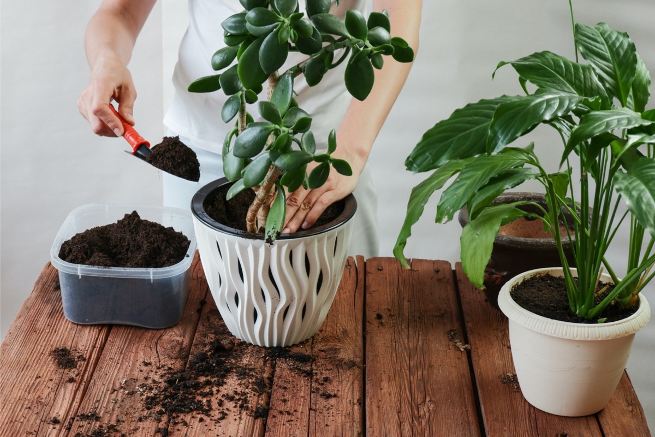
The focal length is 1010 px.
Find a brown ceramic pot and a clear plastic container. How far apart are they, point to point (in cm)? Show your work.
Brown ceramic pot: pixel (519, 246), depth ≈ 133.3 cm
Clear plastic container: pixel (123, 282), depth ≈ 129.2 cm
Difference in the image plane ≈ 51.5 cm
Depth difference = 133.3 − 129.2 = 4.1 cm
Total distance = √(difference in the image plane² + depth difference²) = √(51.5² + 4.1²) = 51.7 cm
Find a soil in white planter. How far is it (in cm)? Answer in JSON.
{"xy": [558, 301], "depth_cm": 122.7}
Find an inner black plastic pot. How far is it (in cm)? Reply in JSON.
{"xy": [215, 224], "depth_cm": 121.4}
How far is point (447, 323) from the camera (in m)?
1.358
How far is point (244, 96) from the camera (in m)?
1.154
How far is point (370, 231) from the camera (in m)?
1.713
